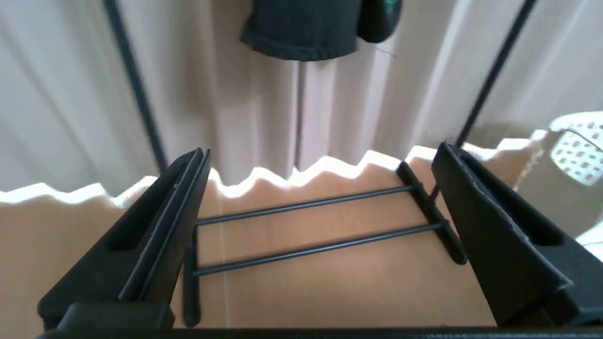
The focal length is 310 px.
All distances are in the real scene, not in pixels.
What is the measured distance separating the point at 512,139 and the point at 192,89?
125.4cm

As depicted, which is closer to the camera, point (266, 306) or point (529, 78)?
point (266, 306)

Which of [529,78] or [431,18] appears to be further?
[529,78]

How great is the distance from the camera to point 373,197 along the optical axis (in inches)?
41.80

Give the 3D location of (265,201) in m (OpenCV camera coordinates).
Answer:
(-0.111, 0.107, 1.028)

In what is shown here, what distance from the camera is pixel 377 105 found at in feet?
3.374

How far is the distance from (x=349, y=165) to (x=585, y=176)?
65.1cm

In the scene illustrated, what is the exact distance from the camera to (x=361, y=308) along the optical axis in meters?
0.779

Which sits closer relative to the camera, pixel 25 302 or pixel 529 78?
pixel 25 302

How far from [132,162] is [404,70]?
2.901ft

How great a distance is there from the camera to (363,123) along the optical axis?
101.8 cm

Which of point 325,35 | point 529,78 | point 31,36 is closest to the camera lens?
point 325,35

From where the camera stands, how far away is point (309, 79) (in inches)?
33.25

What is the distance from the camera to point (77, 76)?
742 mm

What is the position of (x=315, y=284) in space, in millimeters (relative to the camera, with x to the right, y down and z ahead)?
(44, 309, 819)

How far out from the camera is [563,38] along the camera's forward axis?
95.6 cm

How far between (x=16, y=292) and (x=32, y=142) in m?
0.398

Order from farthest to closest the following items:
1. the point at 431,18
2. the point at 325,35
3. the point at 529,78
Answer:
the point at 529,78, the point at 431,18, the point at 325,35

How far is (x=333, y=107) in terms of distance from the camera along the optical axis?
3.262 ft

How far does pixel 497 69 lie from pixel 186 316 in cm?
91.1

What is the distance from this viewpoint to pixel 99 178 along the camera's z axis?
3.105 ft

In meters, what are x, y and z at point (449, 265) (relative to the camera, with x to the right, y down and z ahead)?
(0.433, 0.276, 0.877)

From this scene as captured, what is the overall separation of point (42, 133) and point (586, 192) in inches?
54.50
